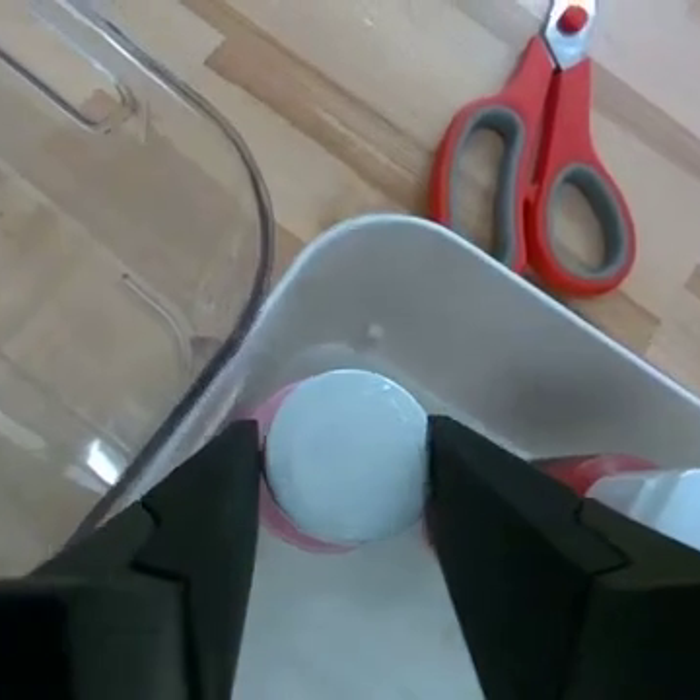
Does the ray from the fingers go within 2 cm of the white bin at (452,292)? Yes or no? No.
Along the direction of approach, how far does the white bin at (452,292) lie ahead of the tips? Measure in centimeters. About 4.4 cm.
